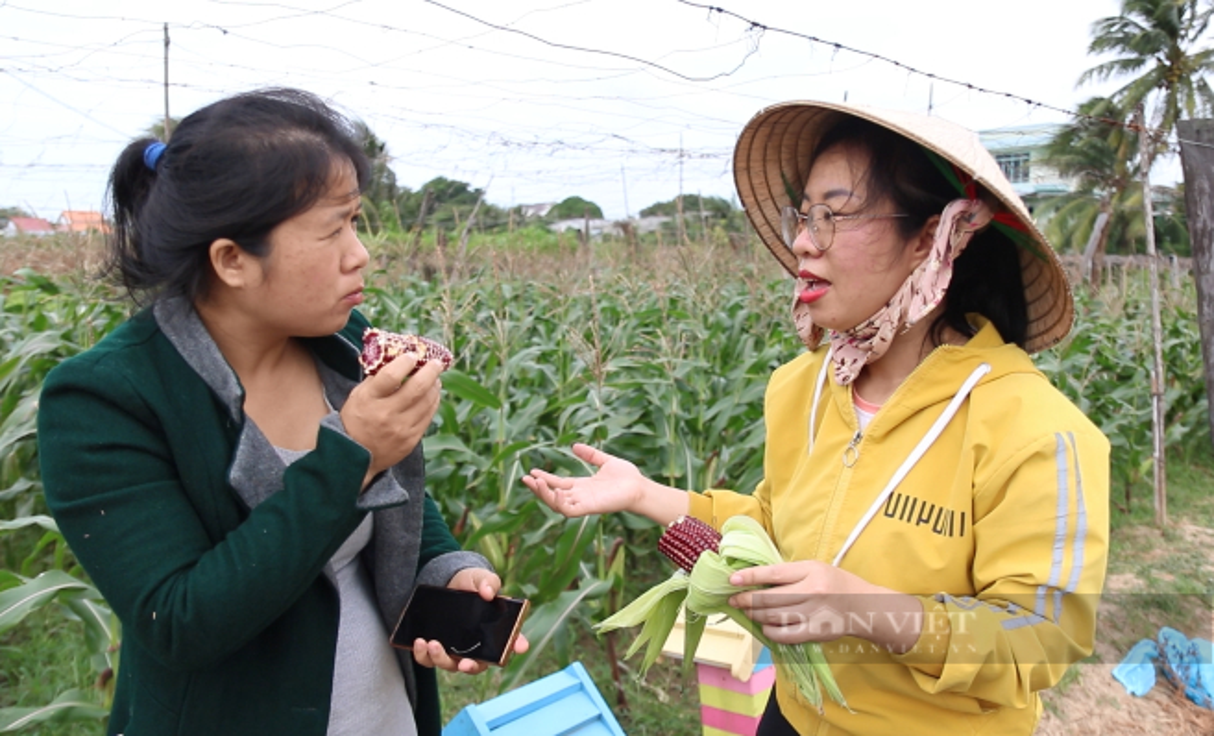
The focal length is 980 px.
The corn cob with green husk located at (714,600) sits 103.1 cm from the camera.
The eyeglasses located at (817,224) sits 106.4 cm from the camera.
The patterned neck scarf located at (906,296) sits 102.9 cm from the camera.
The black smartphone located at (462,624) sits 107.9 cm from the camera.
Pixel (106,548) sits 87.8 cm from the camera.
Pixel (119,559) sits 87.8 cm from the camera.
